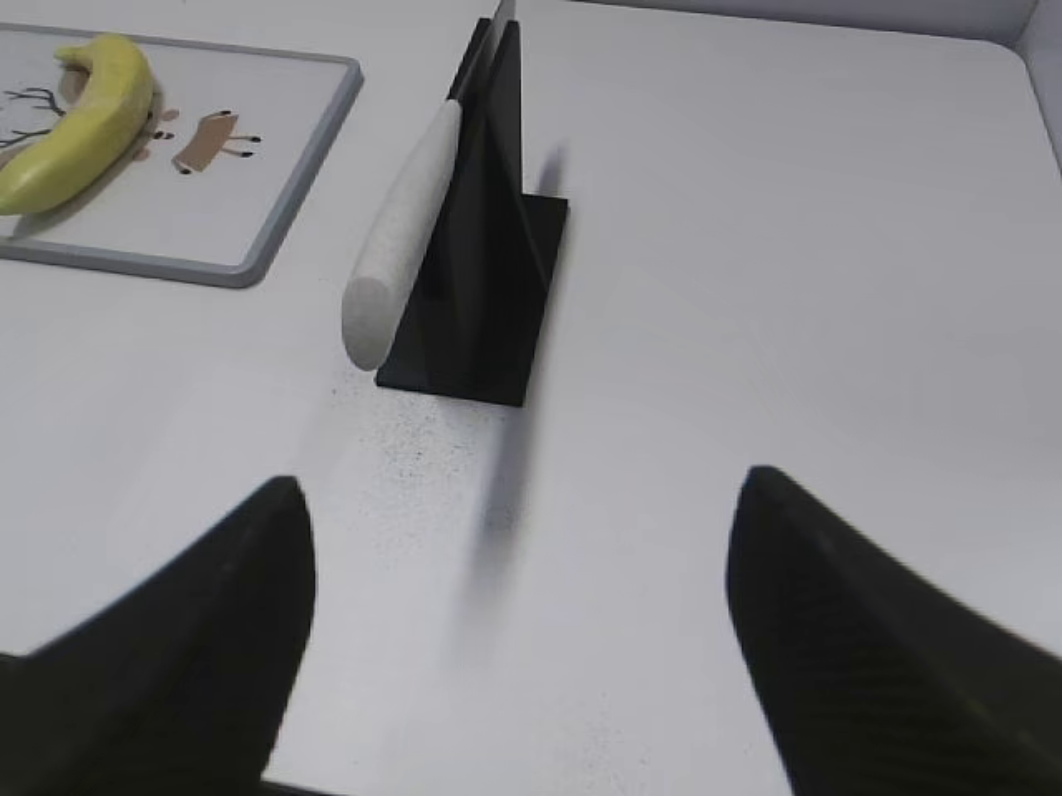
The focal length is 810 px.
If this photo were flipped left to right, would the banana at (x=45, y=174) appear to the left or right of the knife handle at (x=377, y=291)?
right

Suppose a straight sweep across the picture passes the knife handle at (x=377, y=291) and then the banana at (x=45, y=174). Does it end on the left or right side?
left

